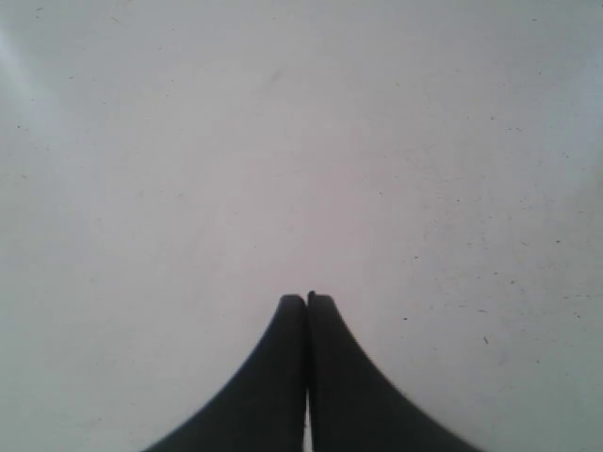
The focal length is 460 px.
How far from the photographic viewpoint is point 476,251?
270 mm

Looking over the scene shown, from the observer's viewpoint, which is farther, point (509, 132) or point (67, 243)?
point (509, 132)

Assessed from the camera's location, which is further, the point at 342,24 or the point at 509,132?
the point at 342,24

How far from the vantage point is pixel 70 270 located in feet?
0.908

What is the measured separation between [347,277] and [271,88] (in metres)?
0.207

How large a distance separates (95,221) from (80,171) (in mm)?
57

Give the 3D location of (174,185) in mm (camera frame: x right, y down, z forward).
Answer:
(-87, -13, 324)

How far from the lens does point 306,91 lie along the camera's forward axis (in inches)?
15.67

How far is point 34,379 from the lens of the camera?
23.2 cm

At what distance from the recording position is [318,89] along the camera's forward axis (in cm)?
39.9

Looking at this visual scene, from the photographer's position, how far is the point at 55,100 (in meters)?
0.411

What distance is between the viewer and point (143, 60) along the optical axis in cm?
45.3

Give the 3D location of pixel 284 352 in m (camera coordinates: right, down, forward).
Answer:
(-0.003, 0.028, 0.088)

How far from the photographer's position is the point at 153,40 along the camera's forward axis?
1.581 ft

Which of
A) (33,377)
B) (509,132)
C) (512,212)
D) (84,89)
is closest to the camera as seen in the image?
(33,377)

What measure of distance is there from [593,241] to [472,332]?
0.100 m

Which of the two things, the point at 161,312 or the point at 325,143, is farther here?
the point at 325,143

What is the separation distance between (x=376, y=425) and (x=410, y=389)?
0.542 feet

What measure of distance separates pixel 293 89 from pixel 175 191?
0.146m

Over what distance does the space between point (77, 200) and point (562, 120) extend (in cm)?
35.4

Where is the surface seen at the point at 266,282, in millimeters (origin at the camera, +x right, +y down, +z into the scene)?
(-19, 44, 263)

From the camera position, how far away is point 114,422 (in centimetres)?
21.5

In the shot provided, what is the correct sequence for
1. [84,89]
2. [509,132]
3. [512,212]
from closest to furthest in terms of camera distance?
[512,212] < [509,132] < [84,89]
